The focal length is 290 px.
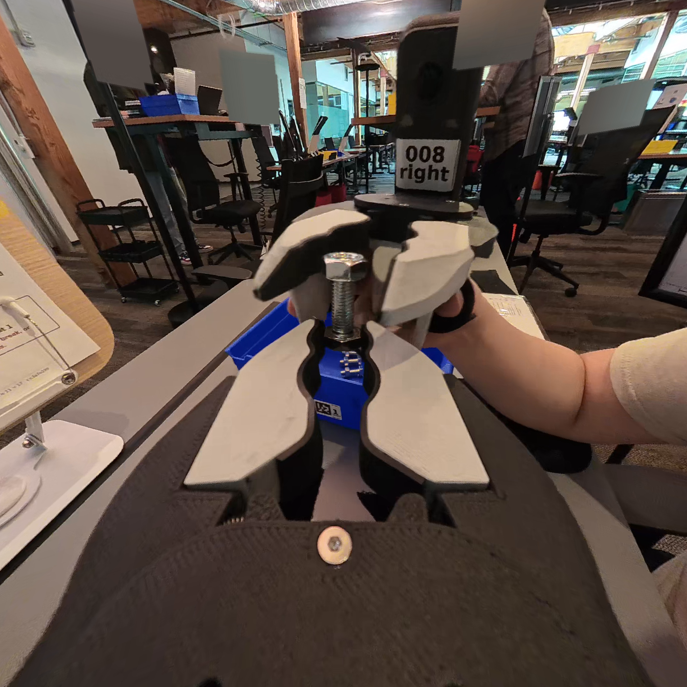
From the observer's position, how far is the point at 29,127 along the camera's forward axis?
6.426 ft

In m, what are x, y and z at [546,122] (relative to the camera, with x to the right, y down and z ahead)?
(1.019, -1.108, 1.453)

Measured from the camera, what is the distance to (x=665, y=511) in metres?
0.397

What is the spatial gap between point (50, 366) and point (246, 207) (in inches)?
109.14

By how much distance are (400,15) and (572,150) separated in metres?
3.793

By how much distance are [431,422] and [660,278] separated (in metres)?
0.871

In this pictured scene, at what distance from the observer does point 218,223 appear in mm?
2677

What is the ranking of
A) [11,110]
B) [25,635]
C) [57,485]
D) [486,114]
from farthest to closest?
1. [11,110]
2. [486,114]
3. [57,485]
4. [25,635]

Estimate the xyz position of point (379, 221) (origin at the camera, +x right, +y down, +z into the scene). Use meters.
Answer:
(0.021, -0.072, 0.170)

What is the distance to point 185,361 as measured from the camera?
549 mm

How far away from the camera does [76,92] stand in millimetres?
3712

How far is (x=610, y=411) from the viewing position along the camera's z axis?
0.965 ft

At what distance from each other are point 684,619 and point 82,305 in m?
0.661

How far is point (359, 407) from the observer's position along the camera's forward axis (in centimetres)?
36.0

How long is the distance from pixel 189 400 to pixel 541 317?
7.014 feet

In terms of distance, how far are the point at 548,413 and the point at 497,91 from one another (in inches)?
78.46

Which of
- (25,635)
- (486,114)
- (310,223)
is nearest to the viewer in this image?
(310,223)

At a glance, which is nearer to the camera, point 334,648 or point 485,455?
point 334,648

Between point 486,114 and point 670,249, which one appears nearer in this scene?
point 670,249

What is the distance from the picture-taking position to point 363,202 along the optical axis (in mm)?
172

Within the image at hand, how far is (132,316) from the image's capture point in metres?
2.211

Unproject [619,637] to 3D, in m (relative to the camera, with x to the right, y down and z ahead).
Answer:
(0.041, 0.044, 0.043)

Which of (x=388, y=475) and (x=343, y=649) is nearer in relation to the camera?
(x=343, y=649)
